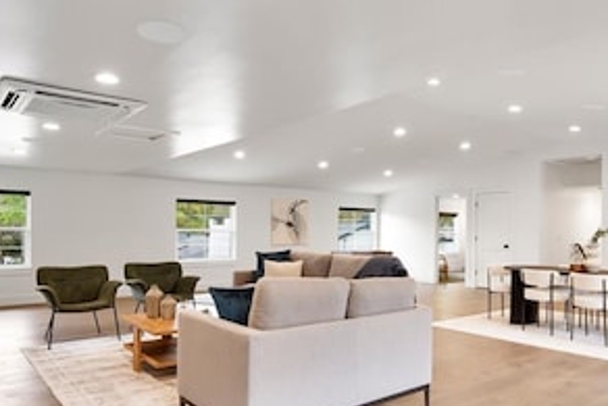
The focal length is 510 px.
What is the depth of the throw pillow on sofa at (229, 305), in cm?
303.3
